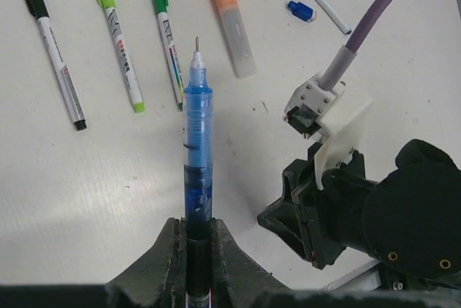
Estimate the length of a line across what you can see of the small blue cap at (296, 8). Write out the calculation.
True span: about 4.2 cm
Endpoints: (286, 2), (314, 18)
Span in the image = sqrt((314 - 286)^2 + (18 - 2)^2) = 32 px
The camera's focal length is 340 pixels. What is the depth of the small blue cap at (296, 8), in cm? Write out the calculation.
Depth = focal length * true span / span in the image = 340 * 4.2 / 32 = 44.6 cm
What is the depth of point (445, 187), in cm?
18.8
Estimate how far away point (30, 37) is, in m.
0.292
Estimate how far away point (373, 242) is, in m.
0.235
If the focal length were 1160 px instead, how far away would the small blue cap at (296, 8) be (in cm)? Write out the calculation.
Depth = focal length * true span / span in the image = 1160 * 4.2 / 32 = 152.2 cm
